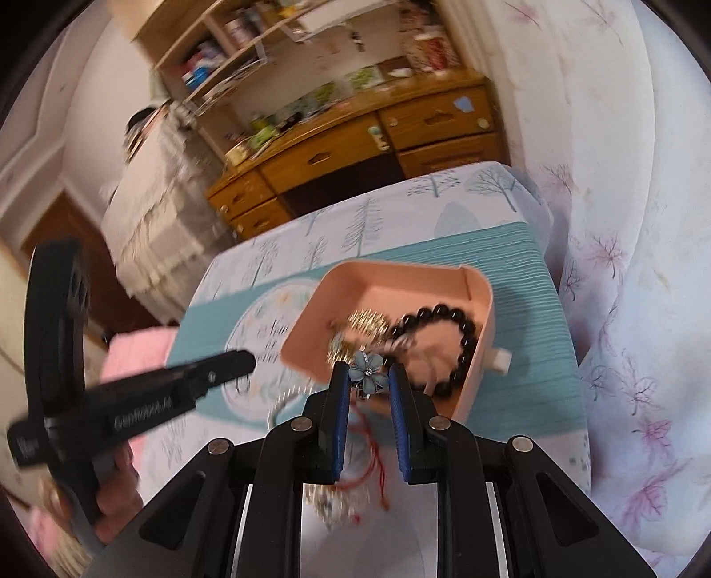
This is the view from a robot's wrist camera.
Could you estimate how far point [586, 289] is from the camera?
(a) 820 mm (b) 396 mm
(b) 396 mm
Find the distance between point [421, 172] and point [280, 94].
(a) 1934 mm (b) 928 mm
(b) 928 mm
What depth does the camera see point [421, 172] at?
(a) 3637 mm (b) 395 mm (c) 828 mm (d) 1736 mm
(c) 828 mm
